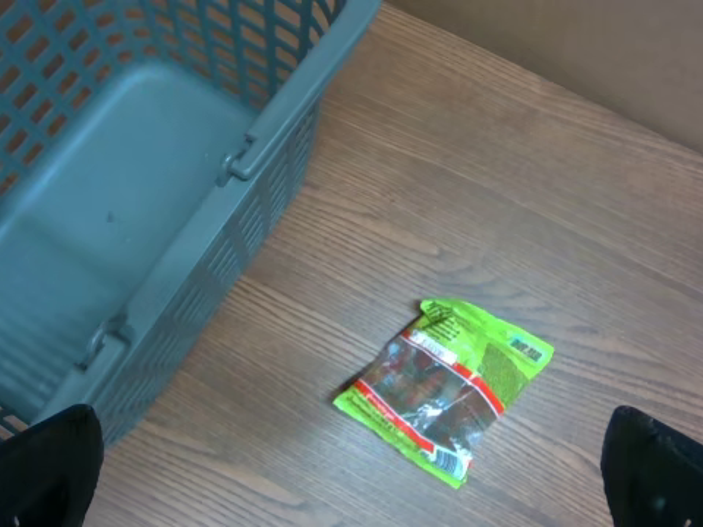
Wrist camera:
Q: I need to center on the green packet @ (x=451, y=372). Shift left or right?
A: Right, no doubt.
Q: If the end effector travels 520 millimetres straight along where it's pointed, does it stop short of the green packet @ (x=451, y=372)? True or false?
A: False.
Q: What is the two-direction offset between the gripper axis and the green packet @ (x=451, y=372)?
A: It's 99 millimetres right and 212 millimetres down in the gripper's frame.
